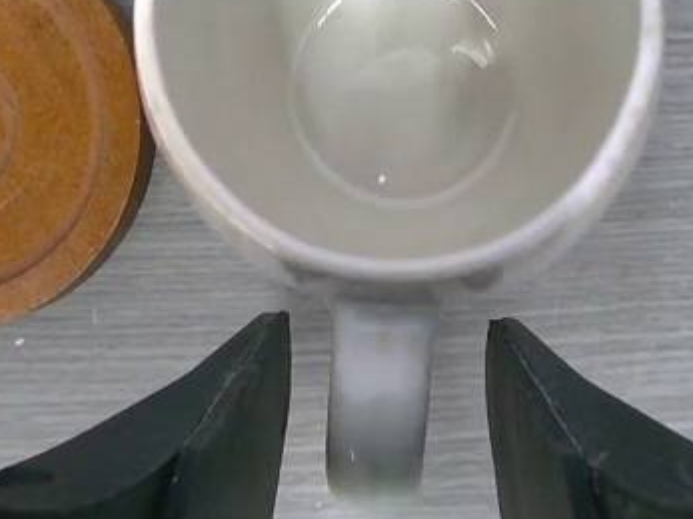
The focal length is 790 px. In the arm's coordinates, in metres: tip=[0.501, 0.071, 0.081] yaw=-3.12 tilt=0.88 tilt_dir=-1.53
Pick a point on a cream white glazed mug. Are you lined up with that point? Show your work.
Cream white glazed mug: at (400, 20)
Spot straight below the gripper: (385, 332)
Offset right in the image ≈ 0.002 m
Offset up in the image ≈ 0.069 m
Image right, in the arm's axes = (cos(yaw), sin(yaw)) = (cos(-3.12), sin(-3.12)) = (-1.000, -0.022)
Image up, in the arm's axes = (-sin(yaw), cos(yaw)) = (0.022, -1.000)
Move = offset right × image right + offset up × image up = 0.002 × (-1.000, -0.022) + 0.069 × (0.022, -1.000) = (0.000, -0.069) m
New position = tip + move = (0.501, 0.071) + (0.000, -0.069) = (0.501, 0.002) m
Length of the move = √(0.000² + (-0.069)²) = 0.069 m
Lined up (within 0.02 m)? 0.069 ≥ 0.02, so no
